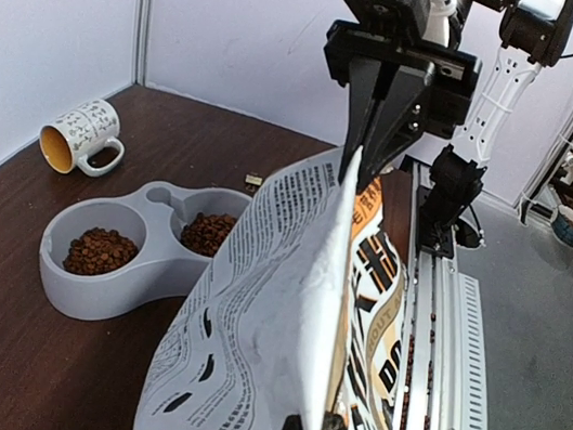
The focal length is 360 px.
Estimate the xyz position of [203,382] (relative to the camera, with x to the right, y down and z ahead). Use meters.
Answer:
(-0.038, 0.073, 0.146)

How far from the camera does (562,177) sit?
102.2 cm

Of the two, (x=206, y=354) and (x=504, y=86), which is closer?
(x=206, y=354)

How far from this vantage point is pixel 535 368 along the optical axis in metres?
0.412

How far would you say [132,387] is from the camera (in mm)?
310

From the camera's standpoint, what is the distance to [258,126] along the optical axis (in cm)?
76.9

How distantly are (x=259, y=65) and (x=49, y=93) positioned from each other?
1.503 ft

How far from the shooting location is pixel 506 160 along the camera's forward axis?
72.2 cm

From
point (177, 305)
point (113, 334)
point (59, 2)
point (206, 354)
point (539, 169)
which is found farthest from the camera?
point (539, 169)

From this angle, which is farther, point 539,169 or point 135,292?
point 539,169

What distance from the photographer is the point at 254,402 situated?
0.372ft

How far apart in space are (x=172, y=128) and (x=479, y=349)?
66.5 centimetres

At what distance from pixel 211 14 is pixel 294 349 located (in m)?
0.838

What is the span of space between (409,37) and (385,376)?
0.709 feet

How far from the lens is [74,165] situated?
50.8 centimetres

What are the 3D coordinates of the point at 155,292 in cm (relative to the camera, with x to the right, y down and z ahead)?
(-14.9, 8.6, 38.8)

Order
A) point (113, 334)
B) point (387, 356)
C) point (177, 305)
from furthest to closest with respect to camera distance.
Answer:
point (177, 305), point (113, 334), point (387, 356)

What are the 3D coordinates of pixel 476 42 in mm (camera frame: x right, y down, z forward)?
(371, -354, 610)

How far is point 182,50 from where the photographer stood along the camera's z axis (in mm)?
813

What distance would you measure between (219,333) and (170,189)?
336 mm

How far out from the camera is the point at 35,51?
1.723ft

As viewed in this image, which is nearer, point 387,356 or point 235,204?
point 387,356

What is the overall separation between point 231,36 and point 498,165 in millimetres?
676
